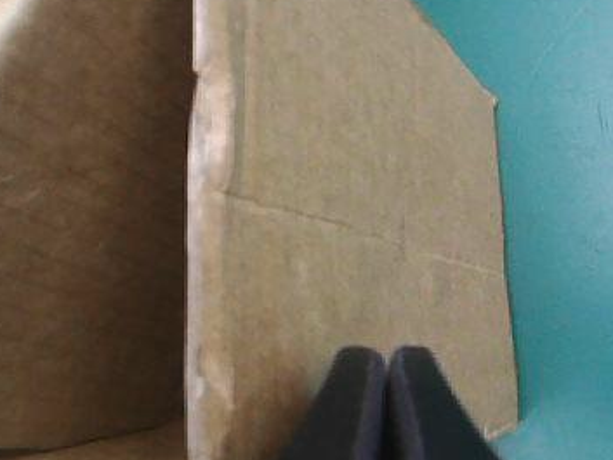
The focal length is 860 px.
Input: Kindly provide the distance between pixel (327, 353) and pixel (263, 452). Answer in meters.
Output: 0.025 m
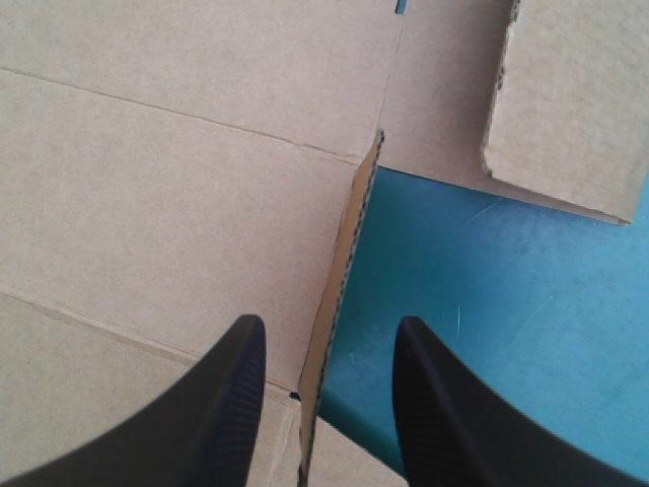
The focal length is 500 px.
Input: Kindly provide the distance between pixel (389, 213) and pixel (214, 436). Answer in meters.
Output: 0.145 m
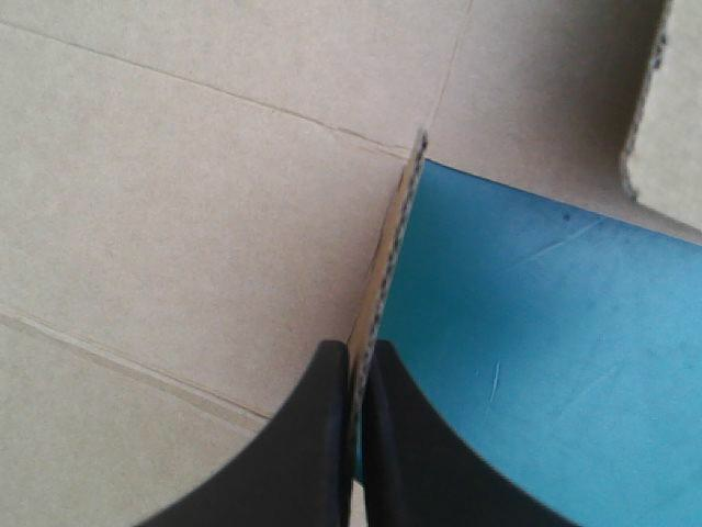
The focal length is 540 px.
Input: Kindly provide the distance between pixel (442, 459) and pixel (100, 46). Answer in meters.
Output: 0.180 m
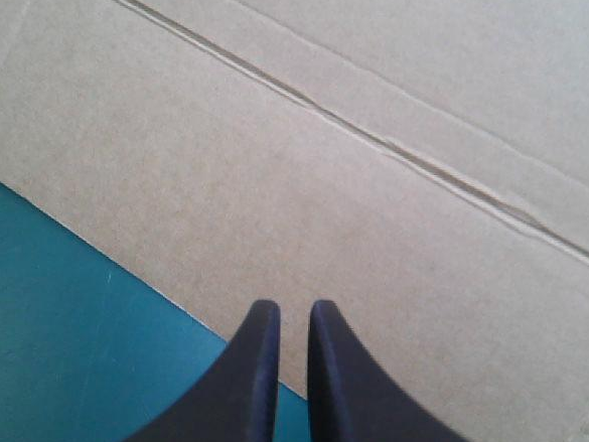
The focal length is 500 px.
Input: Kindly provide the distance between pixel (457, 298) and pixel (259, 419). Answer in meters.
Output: 0.150 m
